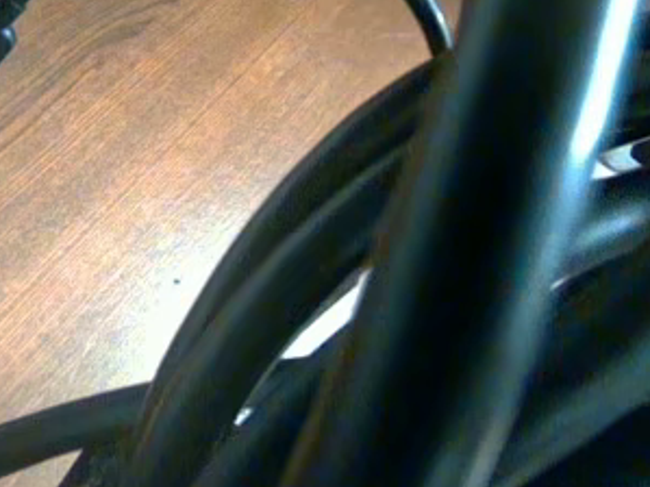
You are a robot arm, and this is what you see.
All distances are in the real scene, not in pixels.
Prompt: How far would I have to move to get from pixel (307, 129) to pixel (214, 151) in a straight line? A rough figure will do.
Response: approximately 90 mm

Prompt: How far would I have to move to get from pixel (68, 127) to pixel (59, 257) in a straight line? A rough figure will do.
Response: approximately 89 mm

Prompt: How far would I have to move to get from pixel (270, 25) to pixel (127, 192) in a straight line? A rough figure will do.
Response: approximately 209 mm

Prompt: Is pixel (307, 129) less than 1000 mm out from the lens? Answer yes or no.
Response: yes

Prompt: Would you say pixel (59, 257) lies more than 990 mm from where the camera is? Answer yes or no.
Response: no

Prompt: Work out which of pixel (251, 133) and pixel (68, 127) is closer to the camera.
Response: pixel (68, 127)

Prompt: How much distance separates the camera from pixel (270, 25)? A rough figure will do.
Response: approximately 568 mm

